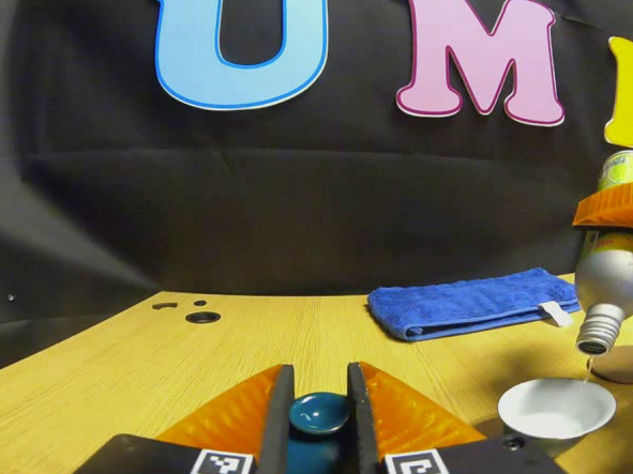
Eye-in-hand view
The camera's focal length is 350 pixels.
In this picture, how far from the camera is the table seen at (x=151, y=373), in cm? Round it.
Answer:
31 cm
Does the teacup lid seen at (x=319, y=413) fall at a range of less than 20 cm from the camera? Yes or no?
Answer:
Yes
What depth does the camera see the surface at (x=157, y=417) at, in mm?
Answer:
226 mm
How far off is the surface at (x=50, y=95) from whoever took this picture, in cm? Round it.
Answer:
46 cm
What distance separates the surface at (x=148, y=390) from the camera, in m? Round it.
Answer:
0.27 m
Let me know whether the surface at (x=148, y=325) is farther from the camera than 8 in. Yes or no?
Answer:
Yes
